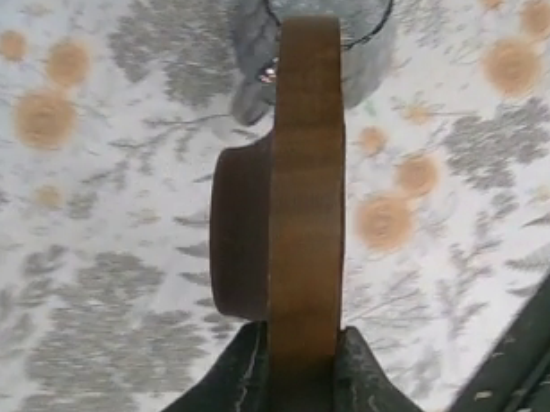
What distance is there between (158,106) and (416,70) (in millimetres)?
181

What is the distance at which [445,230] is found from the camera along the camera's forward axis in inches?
18.91

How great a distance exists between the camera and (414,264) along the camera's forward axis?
47.7 centimetres

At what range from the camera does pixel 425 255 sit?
478 mm

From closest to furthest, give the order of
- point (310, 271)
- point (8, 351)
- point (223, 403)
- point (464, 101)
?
point (223, 403)
point (310, 271)
point (8, 351)
point (464, 101)

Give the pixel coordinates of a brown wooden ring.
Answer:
(305,169)

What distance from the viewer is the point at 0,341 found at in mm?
458

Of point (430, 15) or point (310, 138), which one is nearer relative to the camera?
point (310, 138)

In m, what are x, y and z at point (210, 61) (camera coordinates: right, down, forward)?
(-0.044, -0.098, 0.487)

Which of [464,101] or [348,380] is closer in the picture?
[348,380]

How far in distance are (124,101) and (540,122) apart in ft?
0.95

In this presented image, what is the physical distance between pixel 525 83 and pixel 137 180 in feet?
0.92

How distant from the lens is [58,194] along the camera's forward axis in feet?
1.55

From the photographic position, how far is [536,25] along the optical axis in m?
0.50

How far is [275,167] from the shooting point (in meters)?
0.12

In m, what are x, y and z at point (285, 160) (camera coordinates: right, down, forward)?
(0.002, -0.008, 0.125)

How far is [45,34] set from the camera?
0.48 metres

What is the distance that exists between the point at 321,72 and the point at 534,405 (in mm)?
412
